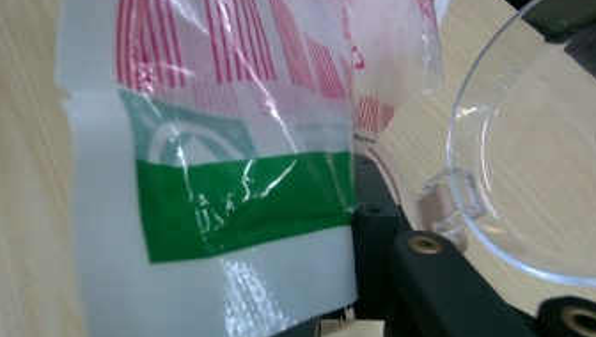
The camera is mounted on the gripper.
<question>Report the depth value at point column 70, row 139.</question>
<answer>0.211 m.</answer>
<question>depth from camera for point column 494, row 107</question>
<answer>0.127 m.</answer>
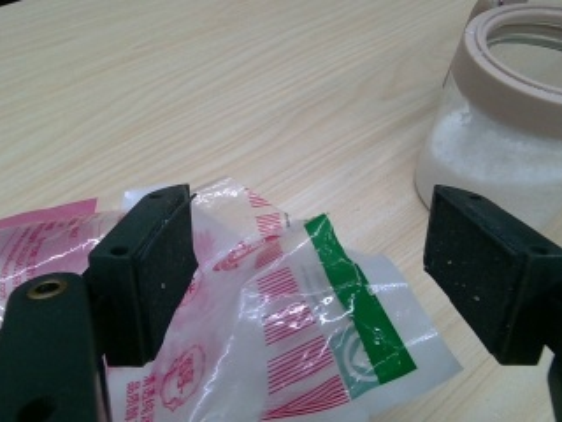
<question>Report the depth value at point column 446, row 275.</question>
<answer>0.095 m.</answer>
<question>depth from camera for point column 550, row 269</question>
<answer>0.069 m.</answer>
